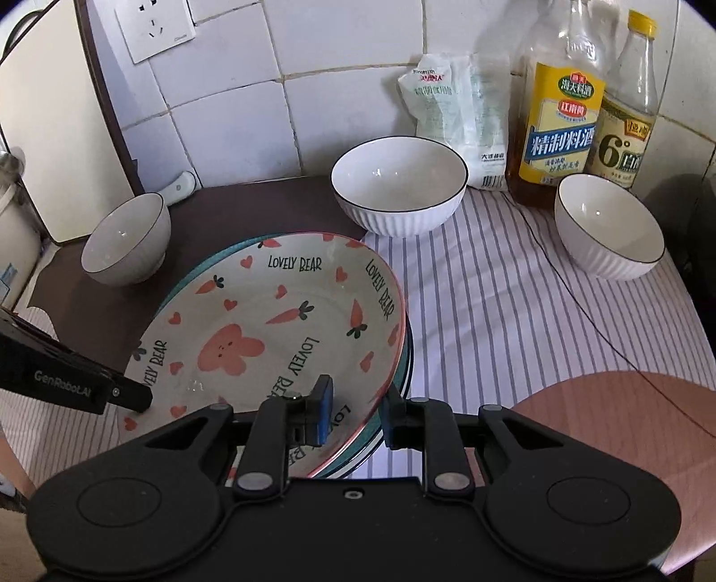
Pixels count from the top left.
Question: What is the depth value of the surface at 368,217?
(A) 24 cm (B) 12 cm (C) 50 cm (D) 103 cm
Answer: A

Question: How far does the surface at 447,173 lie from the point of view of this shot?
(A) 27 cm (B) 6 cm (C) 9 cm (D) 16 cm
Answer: A

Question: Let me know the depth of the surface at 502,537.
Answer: 4 cm

